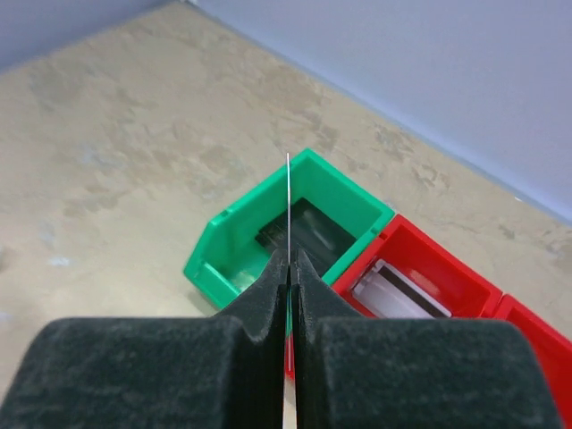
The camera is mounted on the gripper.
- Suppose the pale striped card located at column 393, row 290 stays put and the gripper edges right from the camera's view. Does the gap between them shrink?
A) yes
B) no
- A)
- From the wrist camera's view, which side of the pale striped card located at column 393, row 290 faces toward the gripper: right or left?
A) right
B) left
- B)
